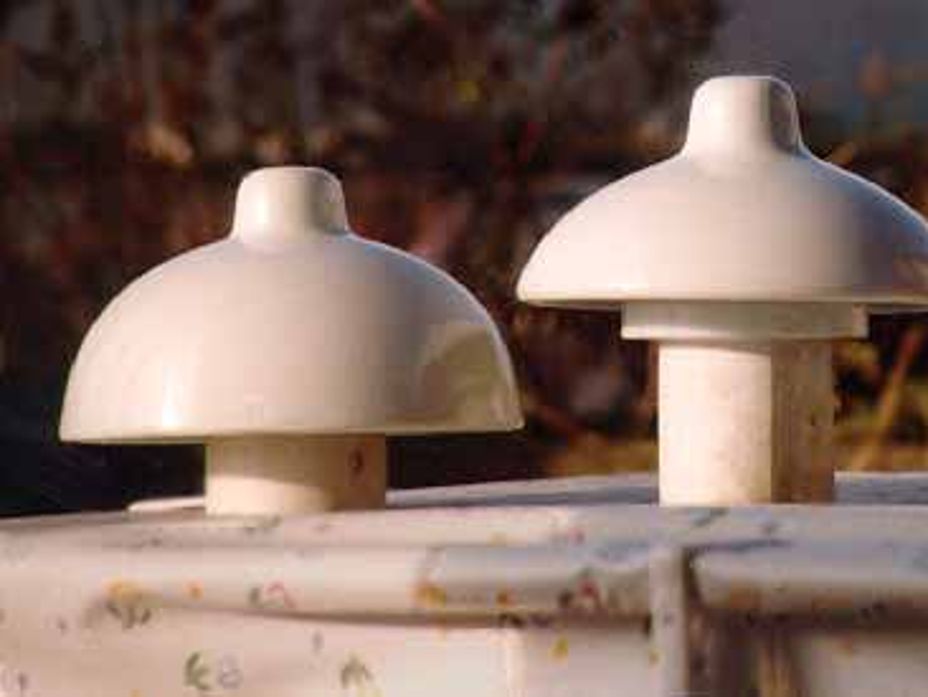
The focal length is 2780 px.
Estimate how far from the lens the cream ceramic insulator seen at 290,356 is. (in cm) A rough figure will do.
73 cm
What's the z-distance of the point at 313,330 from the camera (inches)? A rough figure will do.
29 in
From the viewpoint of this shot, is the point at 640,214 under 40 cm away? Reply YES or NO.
NO
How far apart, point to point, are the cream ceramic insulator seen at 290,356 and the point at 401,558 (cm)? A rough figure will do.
8 cm
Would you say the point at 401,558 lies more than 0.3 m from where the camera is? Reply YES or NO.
YES
